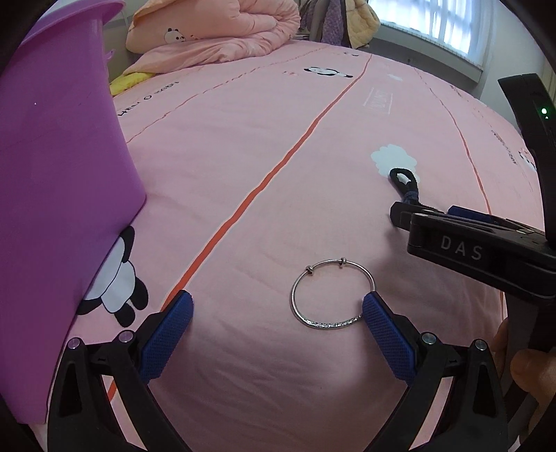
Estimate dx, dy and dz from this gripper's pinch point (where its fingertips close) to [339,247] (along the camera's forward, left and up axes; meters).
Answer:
(0.010, -0.041, 0.025)

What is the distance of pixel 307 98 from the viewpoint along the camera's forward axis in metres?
0.295

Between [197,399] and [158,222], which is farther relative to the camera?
[158,222]

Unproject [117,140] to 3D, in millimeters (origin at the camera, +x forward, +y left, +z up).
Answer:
(114, 120, 69)

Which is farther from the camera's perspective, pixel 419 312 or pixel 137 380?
pixel 419 312

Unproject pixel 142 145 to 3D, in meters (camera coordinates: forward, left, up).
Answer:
(0.231, 0.187, 0.119)

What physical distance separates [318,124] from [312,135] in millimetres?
31

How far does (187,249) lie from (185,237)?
0.42 inches

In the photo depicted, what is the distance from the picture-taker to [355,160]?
0.198 metres

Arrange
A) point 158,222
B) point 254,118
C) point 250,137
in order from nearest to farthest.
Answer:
1. point 158,222
2. point 250,137
3. point 254,118

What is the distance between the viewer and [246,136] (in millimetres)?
224

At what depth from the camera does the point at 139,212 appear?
0.163m

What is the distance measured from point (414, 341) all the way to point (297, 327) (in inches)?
2.55

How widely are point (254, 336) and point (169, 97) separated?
1.577 ft

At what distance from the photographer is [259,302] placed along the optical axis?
4.70 inches

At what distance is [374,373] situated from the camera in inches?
3.64

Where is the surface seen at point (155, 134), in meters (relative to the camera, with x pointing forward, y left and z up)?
(0.246, 0.177, 0.141)

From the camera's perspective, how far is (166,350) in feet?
0.242

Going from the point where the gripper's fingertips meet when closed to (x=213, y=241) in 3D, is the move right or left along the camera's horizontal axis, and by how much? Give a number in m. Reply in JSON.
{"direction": "left", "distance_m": 0.045}

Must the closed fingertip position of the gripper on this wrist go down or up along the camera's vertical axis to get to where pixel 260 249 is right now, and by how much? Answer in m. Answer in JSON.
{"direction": "up", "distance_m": 0.023}

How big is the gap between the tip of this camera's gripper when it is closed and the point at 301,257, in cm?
2.5

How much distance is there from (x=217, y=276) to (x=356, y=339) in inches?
3.66

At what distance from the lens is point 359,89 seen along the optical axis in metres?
0.342

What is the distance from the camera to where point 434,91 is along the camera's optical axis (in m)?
0.468

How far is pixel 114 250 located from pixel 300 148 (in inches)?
7.89

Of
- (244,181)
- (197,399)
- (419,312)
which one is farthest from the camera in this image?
(244,181)
